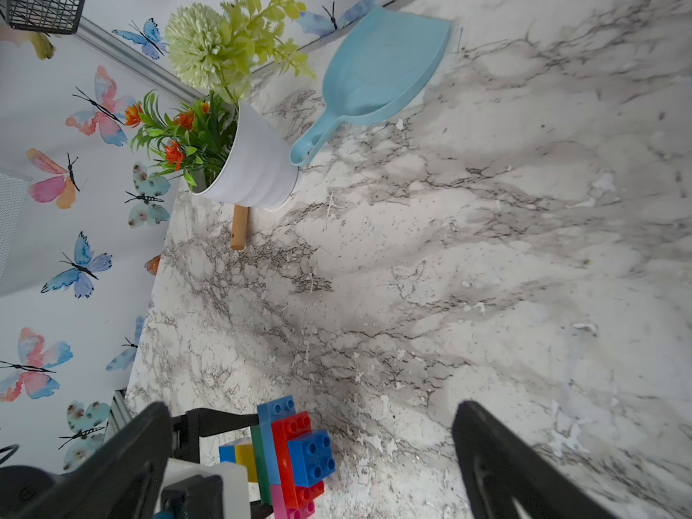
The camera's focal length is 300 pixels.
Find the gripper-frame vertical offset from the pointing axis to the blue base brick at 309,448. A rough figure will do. It's 0.15 m down.
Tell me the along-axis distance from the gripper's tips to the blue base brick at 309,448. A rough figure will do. 0.09 m or so.
